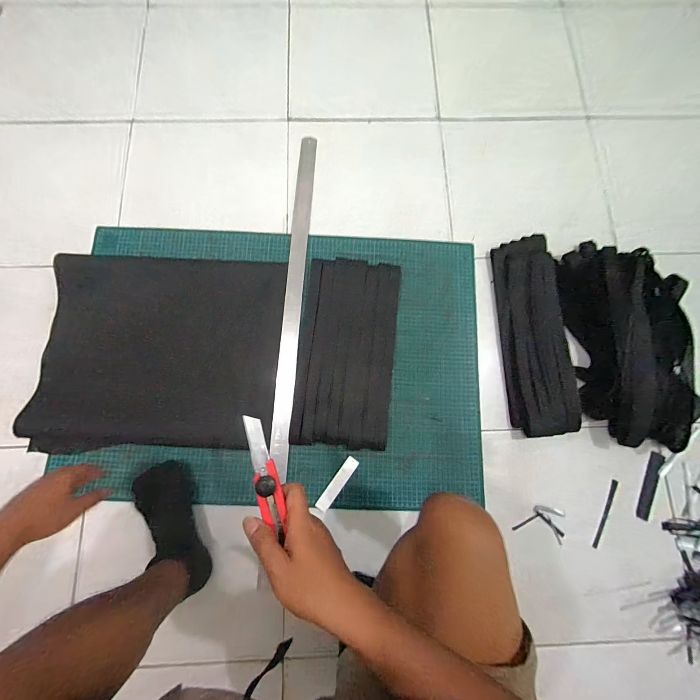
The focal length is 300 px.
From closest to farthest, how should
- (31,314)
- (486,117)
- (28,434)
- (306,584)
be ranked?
(306,584) < (28,434) < (31,314) < (486,117)

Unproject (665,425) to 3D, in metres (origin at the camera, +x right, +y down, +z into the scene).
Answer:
(0.617, 0.148, 0.587)

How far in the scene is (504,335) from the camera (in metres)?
0.663

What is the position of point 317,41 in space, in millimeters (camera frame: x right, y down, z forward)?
(-90, -855, 832)

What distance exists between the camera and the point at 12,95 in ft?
2.693

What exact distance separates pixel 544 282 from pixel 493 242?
14.9 centimetres

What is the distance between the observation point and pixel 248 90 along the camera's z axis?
0.797m

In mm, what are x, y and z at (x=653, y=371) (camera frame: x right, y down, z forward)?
(569, 40, 562)

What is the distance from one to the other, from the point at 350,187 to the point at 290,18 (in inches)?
21.67

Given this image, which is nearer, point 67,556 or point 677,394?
point 677,394

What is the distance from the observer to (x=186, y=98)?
77.9 centimetres

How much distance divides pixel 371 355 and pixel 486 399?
0.887ft

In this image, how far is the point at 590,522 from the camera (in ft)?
1.976

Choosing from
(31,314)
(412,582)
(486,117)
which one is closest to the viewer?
(412,582)

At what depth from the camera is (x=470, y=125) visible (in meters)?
0.777

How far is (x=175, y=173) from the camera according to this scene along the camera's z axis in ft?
2.412

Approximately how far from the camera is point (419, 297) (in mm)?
675

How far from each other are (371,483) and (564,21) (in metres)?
1.328

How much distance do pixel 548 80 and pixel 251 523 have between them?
4.182 feet

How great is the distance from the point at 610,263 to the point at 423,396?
1.672 ft

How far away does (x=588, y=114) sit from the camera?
796 mm

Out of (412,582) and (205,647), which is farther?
(205,647)

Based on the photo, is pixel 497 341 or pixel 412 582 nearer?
pixel 412 582
